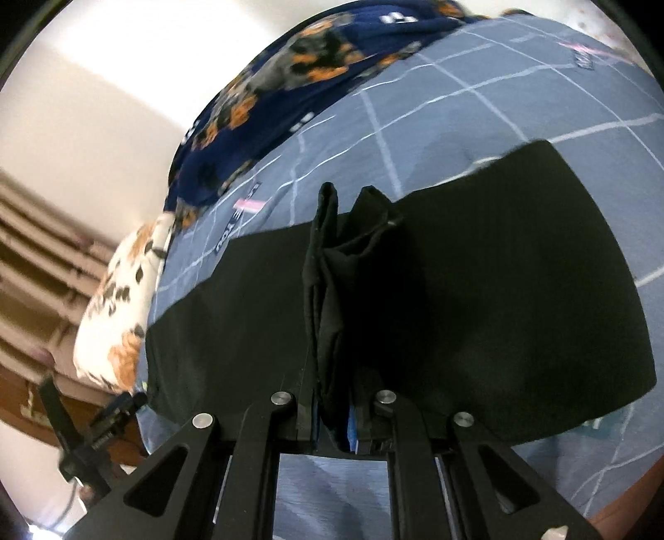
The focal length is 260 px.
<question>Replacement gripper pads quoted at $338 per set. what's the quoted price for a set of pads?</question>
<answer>$338 per set</answer>
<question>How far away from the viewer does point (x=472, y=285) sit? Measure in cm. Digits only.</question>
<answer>12.0</answer>
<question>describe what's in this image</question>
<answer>A wide-angle view of a bed with a blue line-patterned cover, where a two-fingered gripper is at a piece of black fabric, with floral fabrics and a second gripper off to the left.</answer>
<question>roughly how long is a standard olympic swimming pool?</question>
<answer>It's 50 meters long.</answer>
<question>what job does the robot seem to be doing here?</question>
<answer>It looks like it's handling or folding a black piece of fabric on a bed.</answer>
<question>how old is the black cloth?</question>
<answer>Can't tell its age from a photo.</answer>
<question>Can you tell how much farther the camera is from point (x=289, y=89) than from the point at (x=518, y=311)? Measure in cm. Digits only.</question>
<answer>23.2</answer>
